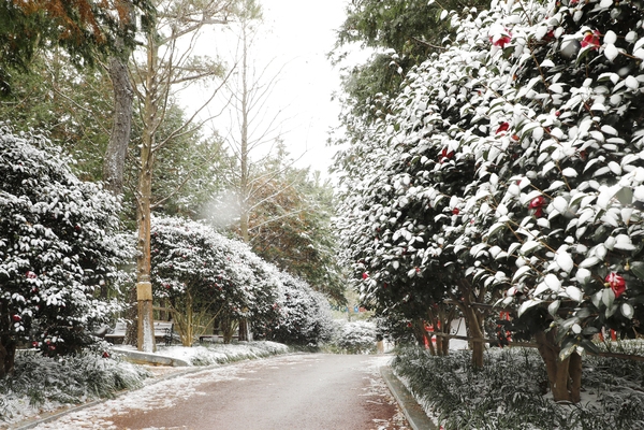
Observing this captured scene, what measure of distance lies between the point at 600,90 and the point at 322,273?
23633mm

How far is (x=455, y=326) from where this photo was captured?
77.0 ft

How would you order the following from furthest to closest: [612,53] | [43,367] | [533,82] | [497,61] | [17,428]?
[43,367] > [17,428] > [497,61] > [533,82] > [612,53]

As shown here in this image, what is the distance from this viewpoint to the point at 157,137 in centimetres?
2078

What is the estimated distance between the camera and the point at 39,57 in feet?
45.4

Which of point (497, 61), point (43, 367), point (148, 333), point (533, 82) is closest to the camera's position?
point (533, 82)

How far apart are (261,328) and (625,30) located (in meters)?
19.5

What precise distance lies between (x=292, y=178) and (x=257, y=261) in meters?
10.9

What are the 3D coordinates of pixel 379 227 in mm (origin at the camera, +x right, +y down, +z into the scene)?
(681, 146, 5492)

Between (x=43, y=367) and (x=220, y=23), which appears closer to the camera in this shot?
(x=43, y=367)

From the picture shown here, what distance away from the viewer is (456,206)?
373 cm

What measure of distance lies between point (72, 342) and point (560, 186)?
6.37m

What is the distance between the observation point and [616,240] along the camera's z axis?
200cm

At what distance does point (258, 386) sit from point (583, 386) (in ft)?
17.1

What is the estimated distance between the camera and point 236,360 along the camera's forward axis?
13.5 metres

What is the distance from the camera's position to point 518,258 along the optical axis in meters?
2.77

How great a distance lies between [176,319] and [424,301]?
9474 millimetres

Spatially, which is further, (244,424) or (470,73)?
(244,424)

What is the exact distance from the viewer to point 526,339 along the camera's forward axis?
13.4 ft

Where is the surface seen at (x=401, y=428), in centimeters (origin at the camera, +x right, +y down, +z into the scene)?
(92, 244, 530)

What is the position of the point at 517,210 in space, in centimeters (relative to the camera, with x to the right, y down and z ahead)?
(134, -3, 317)

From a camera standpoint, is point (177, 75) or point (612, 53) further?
point (177, 75)

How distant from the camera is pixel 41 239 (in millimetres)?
5930
